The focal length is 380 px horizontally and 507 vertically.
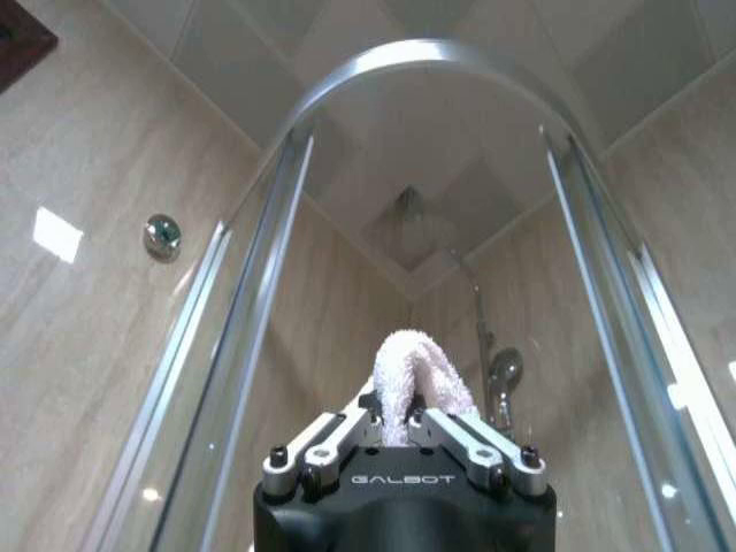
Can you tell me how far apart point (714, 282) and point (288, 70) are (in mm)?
1249

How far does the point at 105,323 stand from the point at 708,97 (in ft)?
5.498

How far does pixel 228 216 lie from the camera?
1.117 metres

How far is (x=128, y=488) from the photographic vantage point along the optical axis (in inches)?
29.18

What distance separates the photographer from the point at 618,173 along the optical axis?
1.218 m

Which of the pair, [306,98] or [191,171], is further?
[191,171]

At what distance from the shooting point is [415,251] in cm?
128.3

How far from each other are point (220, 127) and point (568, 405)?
128.7 centimetres

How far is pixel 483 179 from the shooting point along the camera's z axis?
1.344m

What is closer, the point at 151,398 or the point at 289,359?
the point at 151,398

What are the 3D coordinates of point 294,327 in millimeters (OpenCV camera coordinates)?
(-251, 120, 1230)

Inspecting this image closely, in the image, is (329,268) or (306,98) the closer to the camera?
(306,98)

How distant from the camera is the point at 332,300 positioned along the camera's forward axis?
1400 mm

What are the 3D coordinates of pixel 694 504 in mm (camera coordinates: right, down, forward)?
(383, 202, 441)

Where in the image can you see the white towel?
(413,384)

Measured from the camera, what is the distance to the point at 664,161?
111.4cm

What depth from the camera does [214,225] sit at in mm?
1140

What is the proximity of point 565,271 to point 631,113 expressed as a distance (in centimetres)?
43.5
